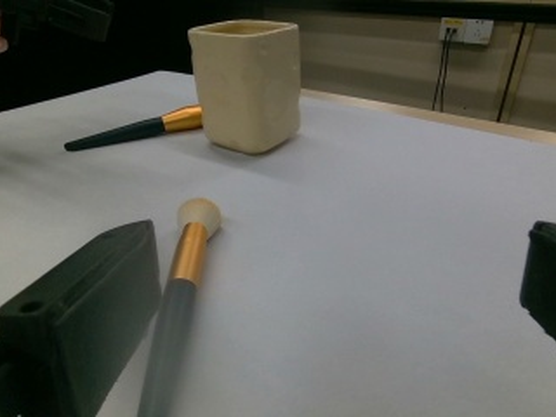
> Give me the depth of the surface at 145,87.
Roughly 59.4 cm.
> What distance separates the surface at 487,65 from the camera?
Roughly 127.4 cm from the viewpoint.
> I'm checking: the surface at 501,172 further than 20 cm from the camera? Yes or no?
yes
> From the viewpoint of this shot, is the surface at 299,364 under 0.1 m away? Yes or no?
no
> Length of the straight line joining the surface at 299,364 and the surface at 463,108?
Roughly 146.3 cm.
